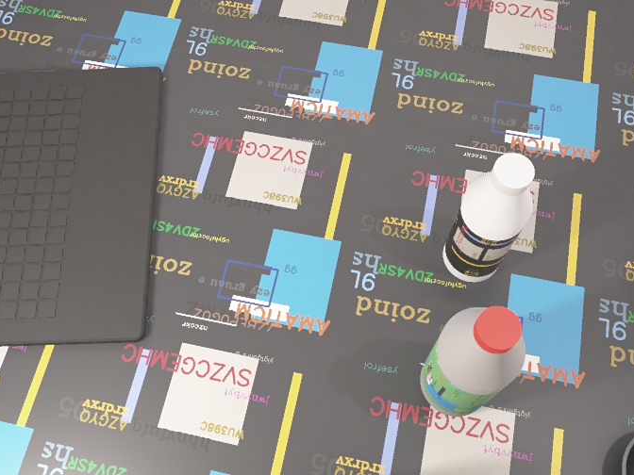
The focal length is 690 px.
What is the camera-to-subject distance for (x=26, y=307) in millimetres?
657

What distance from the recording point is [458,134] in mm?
736

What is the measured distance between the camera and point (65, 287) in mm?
665

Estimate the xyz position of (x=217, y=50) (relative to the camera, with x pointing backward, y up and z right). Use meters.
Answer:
(-0.786, 0.213, -0.113)

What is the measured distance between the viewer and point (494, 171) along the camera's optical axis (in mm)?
521

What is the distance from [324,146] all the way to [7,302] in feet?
1.154

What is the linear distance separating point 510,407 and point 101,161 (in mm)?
471

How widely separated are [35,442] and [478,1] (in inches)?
26.09

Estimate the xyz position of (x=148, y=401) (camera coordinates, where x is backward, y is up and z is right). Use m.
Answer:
(-0.634, -0.150, -0.155)

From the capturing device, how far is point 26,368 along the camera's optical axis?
2.125 feet

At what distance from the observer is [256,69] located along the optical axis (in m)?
0.774

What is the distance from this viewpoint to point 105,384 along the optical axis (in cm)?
64.0

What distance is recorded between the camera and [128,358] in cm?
64.9

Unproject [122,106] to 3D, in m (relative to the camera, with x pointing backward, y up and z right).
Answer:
(-0.745, 0.141, -0.211)

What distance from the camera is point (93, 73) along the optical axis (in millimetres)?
763
